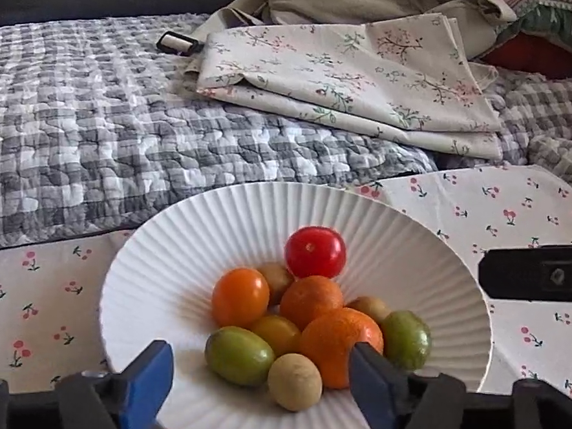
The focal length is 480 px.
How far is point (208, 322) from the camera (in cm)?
27.0
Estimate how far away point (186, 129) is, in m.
0.38
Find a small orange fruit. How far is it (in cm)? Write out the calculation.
Position in the image: (308, 298)
Edge pixels: (281, 314), (336, 283)
Size in the image = sqrt((336 - 281)^2 + (314 - 283)^2) = 63 px
Physical size: about 3.5 cm
Depth = focal length * physical size / size in the image = 480 * 3.5 / 63 = 26.7 cm
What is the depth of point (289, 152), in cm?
38.9
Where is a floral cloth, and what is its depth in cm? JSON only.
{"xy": [402, 82], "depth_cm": 49.1}
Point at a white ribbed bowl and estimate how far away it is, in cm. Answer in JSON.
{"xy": [161, 280], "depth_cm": 27.3}
